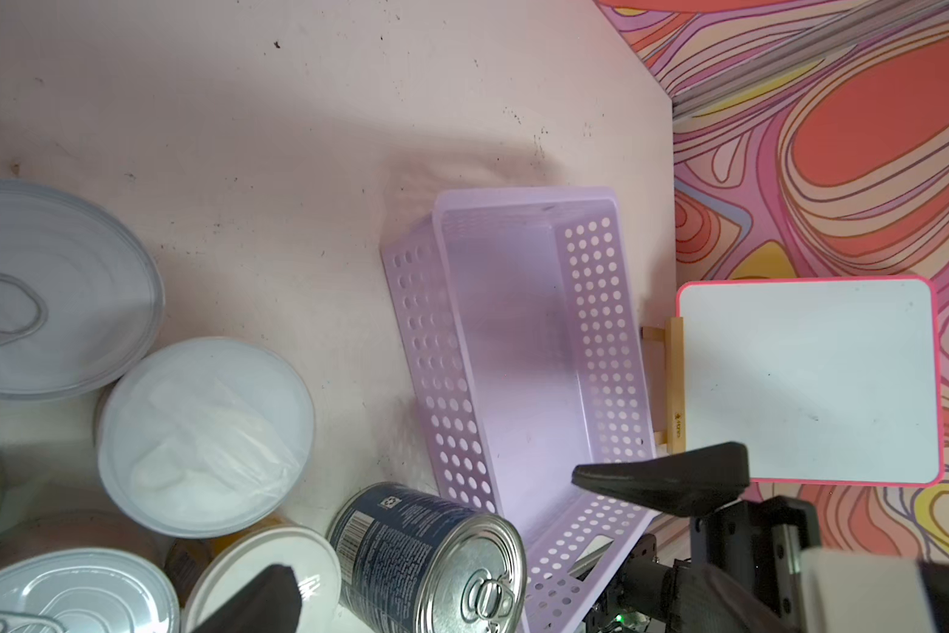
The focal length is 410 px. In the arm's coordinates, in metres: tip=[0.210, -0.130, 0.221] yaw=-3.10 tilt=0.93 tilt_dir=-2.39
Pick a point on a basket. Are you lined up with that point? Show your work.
Basket: pixel (440, 354)
Going straight down, the gripper lands at: (288, 498)
Gap right in the image ≈ 0.110 m
Gap up in the image ≈ 0.069 m
Image right, in the arm's axes = (cos(yaw), sin(yaw)) = (cos(-3.10), sin(-3.10)) = (-0.999, -0.042)
Image up, in the arm's axes = (-sin(yaw), cos(yaw)) = (0.042, -0.999)
Move = gap right × image right + gap up × image up = 0.110 × (-0.999, -0.042) + 0.069 × (0.042, -0.999) = (-0.107, -0.074) m
New position = tip + move = (0.210, -0.130) + (-0.107, -0.074) = (0.103, -0.204) m
Length of the move = √((-0.107)² + (-0.074)²) = 0.130 m
Lined up (within 0.02 m)? 0.130 ≥ 0.02, so no
